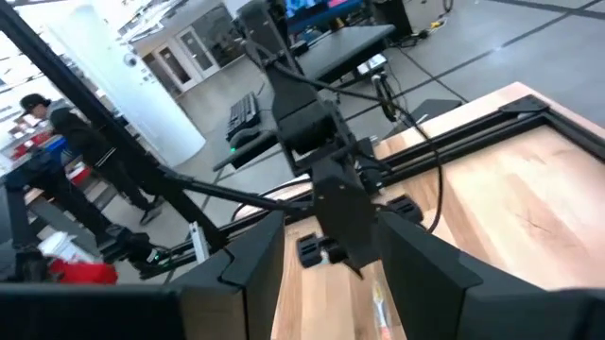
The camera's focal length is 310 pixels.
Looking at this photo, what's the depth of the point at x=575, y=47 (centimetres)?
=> ~214.1 cm.
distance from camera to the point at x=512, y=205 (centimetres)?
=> ~45.5 cm.
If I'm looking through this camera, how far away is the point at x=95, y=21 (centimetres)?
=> ~350.0 cm.
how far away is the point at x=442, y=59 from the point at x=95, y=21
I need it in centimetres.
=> ~386.0 cm.
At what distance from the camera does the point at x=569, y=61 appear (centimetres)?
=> ~205.0 cm.
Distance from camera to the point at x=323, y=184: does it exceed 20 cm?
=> Yes.
